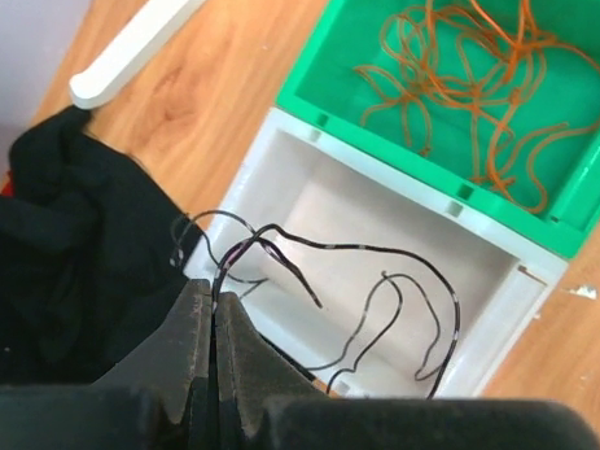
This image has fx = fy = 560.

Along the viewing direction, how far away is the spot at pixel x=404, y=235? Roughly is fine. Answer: Approximately 38 centimetres
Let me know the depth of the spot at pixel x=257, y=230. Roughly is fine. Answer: Approximately 39 centimetres
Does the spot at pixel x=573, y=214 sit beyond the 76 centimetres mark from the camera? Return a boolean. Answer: False
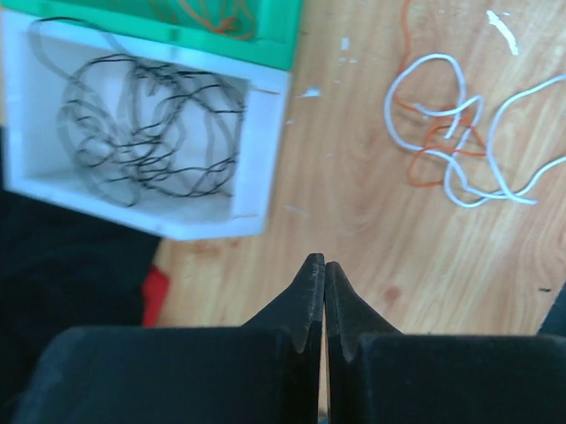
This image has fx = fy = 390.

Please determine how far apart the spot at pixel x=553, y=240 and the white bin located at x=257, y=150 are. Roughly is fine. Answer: Approximately 22 centimetres
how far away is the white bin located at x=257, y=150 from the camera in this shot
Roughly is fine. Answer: Approximately 28 centimetres
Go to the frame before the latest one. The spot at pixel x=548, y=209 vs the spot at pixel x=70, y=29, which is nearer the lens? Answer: The spot at pixel x=548, y=209
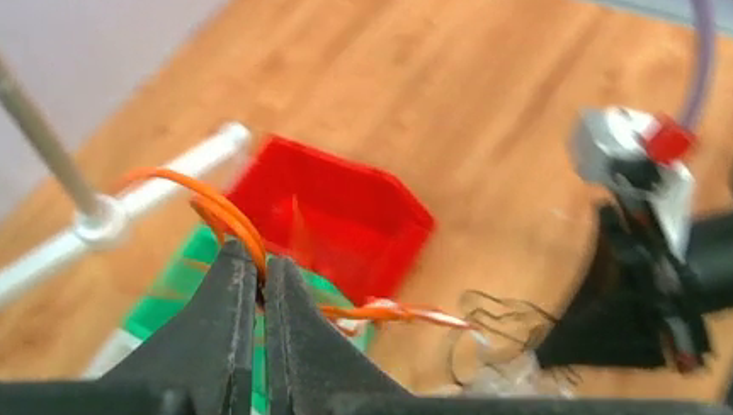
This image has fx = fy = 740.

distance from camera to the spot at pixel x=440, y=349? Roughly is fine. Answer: Approximately 66 centimetres
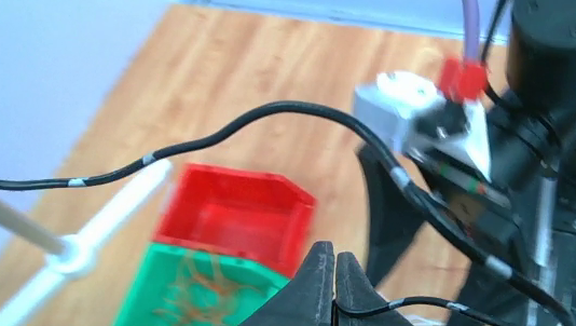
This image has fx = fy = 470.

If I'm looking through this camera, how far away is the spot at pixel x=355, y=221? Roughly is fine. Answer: Approximately 64 centimetres
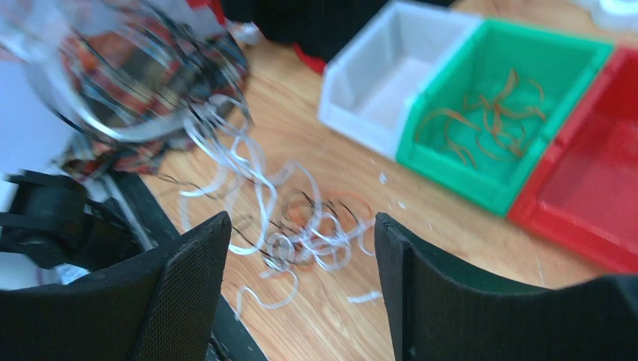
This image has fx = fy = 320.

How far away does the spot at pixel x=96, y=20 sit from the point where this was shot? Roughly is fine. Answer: Approximately 54 centimetres
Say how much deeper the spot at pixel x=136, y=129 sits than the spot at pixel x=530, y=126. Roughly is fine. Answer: Approximately 14 centimetres
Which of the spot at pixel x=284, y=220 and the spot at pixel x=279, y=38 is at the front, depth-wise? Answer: The spot at pixel x=284, y=220
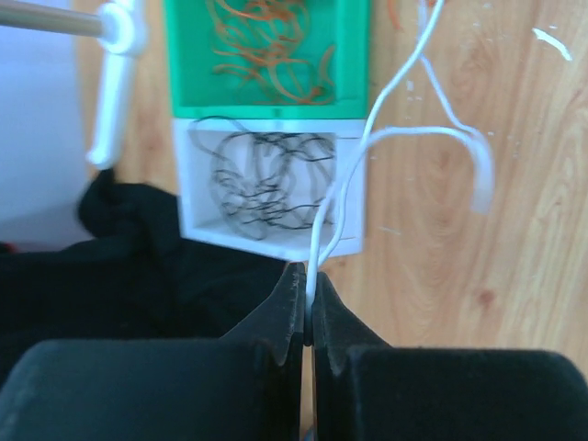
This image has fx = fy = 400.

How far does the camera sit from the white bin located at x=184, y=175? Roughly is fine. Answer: Approximately 40 centimetres
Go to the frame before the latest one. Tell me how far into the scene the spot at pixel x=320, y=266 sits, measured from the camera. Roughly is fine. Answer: Approximately 35 centimetres
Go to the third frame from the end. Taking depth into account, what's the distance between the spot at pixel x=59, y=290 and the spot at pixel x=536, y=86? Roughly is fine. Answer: Approximately 66 centimetres
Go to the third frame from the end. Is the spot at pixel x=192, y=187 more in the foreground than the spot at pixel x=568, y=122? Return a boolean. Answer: False
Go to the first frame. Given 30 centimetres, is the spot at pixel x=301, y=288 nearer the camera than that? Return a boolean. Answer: False
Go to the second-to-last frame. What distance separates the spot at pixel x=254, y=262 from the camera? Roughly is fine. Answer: Approximately 38 centimetres
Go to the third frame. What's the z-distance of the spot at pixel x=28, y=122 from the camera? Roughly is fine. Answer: Approximately 60 centimetres
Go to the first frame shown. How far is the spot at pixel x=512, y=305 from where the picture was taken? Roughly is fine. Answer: Approximately 32 centimetres
